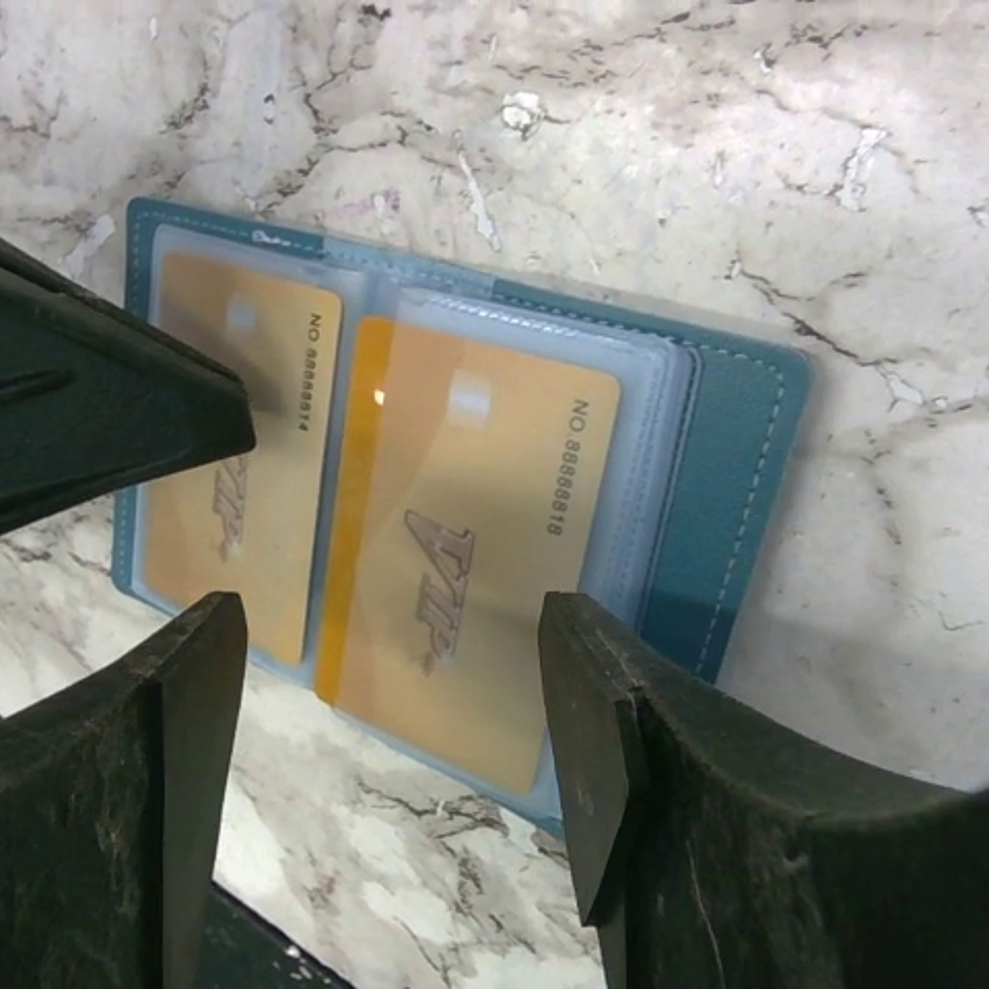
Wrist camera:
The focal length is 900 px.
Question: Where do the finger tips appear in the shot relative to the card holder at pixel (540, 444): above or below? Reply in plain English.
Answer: The finger tips appear below the card holder at pixel (540, 444) in the shot.

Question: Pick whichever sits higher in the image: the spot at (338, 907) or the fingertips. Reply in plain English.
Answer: In the image, the fingertips appear higher than the spot at (338, 907).

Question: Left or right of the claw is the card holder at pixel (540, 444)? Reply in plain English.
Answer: right

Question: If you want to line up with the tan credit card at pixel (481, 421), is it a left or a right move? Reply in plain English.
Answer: Right, as far as I can tell.

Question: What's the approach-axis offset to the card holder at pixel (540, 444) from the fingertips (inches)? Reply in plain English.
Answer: About 1.1 inches.

